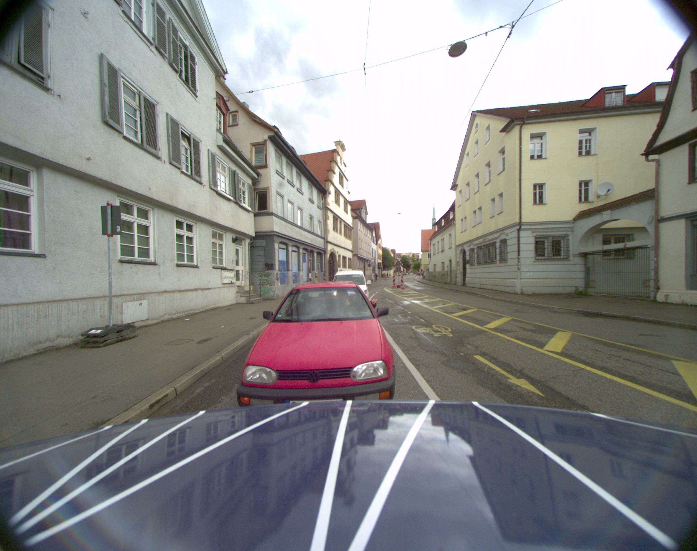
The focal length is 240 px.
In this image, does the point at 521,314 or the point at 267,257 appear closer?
the point at 521,314

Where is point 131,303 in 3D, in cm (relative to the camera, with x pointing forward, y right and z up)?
(631, -563, -64)

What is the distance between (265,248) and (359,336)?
1242cm

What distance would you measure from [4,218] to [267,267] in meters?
9.97

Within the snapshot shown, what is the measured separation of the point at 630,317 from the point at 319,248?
18703 mm

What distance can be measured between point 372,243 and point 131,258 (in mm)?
46334

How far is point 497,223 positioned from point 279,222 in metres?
15.4

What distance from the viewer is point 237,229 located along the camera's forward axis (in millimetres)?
11787

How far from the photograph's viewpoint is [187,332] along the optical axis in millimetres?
6815

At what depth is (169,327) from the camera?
7407 mm

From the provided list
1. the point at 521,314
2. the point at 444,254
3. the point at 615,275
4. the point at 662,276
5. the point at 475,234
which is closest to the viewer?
the point at 521,314

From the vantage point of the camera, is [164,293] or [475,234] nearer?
[164,293]

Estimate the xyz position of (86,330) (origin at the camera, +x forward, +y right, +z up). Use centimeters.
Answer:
(525, -565, -111)

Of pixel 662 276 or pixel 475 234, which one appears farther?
pixel 475 234

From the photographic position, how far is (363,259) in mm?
42051

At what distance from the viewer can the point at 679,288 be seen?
32.2 feet

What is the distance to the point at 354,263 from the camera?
37.7 m

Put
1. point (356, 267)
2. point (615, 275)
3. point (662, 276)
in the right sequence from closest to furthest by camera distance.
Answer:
point (662, 276) < point (615, 275) < point (356, 267)

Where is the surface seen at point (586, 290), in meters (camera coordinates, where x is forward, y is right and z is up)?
(14.29, 13.79, -0.75)

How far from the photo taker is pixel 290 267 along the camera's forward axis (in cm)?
1609

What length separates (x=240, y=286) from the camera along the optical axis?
12.9 metres

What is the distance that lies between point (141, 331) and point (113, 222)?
3037 millimetres

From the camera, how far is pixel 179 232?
28.0 feet
